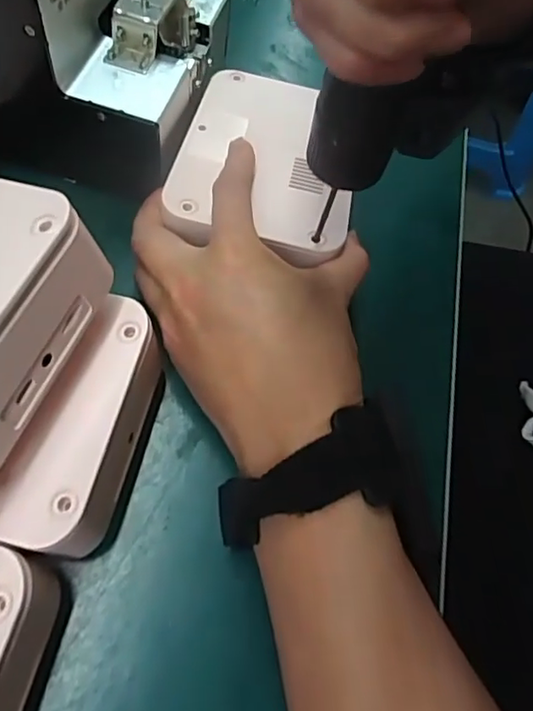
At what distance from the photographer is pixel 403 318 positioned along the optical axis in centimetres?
35.6

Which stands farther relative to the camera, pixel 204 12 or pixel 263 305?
pixel 204 12

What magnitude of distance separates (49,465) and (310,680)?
4.54 inches

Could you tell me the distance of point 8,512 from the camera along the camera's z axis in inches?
9.24

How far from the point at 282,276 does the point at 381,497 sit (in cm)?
12.7

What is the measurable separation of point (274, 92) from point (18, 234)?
20.0 centimetres

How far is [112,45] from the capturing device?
0.28 metres

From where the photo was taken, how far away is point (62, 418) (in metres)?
0.25

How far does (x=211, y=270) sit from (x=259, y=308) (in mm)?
27

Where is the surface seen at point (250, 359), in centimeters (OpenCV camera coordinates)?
(-0.7, -0.2, 24.1)

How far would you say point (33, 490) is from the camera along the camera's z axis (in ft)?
0.78

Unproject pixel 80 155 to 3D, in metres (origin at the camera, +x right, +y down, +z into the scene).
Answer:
(-0.118, -0.126, 0.338)

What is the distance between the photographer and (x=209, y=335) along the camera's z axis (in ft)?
0.82

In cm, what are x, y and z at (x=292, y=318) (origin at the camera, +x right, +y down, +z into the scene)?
(1.0, -1.9, 24.4)

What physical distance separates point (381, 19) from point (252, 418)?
0.519 feet

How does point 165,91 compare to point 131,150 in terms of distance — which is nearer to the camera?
point 165,91

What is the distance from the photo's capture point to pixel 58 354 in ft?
0.73

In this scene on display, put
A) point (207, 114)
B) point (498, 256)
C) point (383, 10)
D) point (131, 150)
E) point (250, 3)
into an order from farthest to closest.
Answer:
point (498, 256), point (250, 3), point (131, 150), point (207, 114), point (383, 10)

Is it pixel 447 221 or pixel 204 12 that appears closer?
pixel 204 12

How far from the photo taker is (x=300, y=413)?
0.24 metres

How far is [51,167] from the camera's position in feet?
1.10

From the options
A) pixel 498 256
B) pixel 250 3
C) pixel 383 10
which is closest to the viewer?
pixel 383 10
